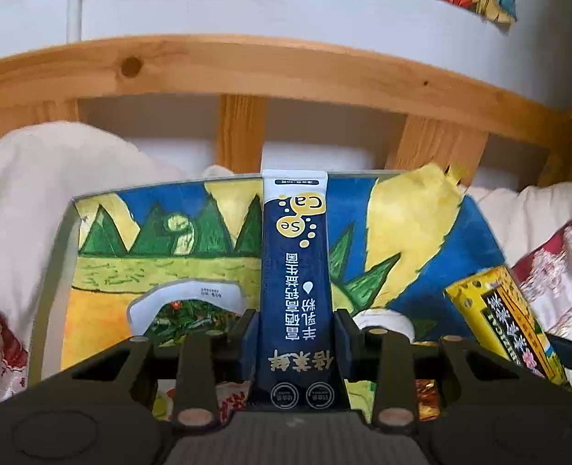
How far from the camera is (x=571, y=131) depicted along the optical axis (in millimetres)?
351

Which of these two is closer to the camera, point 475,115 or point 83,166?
point 83,166

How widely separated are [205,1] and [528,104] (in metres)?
0.39

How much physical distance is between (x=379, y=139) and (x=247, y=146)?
141mm

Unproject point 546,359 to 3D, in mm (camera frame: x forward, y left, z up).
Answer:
(155, -160, -79)

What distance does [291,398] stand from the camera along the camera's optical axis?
0.411ft

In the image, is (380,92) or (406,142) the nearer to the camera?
(380,92)

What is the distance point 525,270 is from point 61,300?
1.305 feet

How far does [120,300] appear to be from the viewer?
232 mm

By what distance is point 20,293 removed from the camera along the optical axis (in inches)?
8.05

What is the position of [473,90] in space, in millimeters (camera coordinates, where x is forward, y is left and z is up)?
(309, -203, 156)

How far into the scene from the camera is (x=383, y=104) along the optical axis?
31.3cm

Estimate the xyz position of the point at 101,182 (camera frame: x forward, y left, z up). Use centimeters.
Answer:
(26.5, 16.1, 4.4)

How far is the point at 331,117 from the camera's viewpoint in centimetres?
33.0

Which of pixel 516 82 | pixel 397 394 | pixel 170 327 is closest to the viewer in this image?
pixel 397 394

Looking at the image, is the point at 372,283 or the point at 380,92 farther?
the point at 380,92

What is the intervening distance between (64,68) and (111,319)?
0.24 meters

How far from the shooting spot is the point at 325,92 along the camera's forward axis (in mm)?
301

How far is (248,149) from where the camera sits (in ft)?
1.07

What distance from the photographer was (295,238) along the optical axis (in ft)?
0.57

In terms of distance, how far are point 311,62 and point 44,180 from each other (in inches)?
10.21

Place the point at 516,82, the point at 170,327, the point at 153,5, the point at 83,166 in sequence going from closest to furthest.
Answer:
the point at 170,327
the point at 83,166
the point at 153,5
the point at 516,82

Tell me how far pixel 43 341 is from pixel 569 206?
20.20 inches
